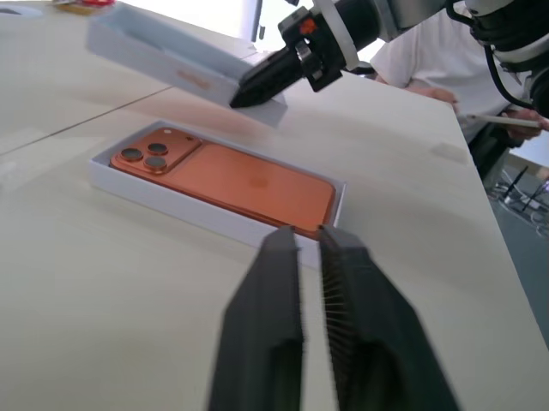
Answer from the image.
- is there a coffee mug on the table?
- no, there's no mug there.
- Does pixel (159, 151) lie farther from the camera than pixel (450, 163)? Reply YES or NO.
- NO
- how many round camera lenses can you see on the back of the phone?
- there are three lenses on the back of the phone.
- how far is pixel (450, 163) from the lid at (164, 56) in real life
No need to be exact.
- 38 centimetres
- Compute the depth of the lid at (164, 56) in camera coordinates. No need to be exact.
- 29 centimetres
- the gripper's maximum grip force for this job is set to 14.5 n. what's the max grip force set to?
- the max grip force is set to 14.5 n.
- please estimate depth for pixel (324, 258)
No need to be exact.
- 9 centimetres
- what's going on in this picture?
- a robot gripper is holding up a white box lid over a pale table, with an orange phone sitting in the open box below and a person in a white top in the background.
